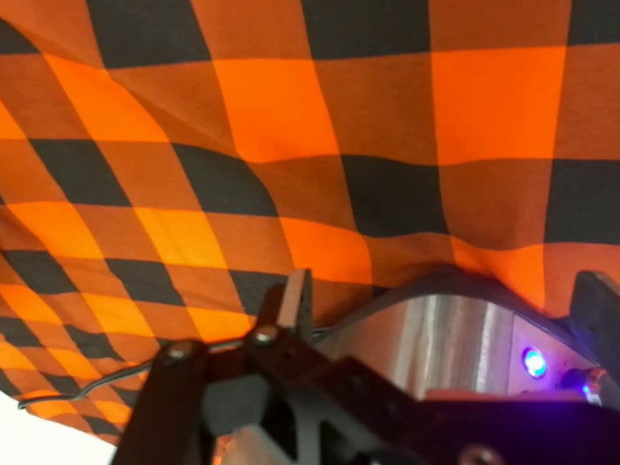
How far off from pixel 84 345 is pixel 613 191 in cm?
41.7

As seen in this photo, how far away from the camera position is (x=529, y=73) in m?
0.142

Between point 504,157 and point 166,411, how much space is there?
13.0cm

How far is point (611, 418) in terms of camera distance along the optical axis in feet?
0.277

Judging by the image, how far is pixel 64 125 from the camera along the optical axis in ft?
0.817

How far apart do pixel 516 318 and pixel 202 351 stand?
13.6 centimetres

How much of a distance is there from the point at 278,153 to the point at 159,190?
3.30 inches

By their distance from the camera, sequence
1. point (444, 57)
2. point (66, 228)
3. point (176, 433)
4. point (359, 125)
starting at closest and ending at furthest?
point (176, 433), point (444, 57), point (359, 125), point (66, 228)

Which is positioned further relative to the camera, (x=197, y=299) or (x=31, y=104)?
(x=197, y=299)

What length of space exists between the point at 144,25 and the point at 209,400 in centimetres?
14.6

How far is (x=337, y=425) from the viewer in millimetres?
88

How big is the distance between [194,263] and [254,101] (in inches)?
5.28

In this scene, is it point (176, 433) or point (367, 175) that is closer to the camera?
point (176, 433)

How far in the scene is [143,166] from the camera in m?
0.250

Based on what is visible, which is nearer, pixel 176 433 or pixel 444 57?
pixel 176 433

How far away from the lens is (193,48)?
7.30 inches

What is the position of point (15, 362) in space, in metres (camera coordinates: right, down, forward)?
(-0.294, 0.131, 0.503)

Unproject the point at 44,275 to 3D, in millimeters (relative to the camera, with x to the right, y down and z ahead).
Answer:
(-190, 31, 359)

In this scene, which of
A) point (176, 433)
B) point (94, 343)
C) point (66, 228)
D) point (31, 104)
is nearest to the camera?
point (176, 433)

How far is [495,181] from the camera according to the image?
16.6 centimetres

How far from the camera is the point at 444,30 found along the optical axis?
0.144m

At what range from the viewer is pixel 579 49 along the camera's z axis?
135 millimetres

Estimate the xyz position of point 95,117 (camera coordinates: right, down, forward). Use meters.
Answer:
(-0.102, -0.055, 0.238)
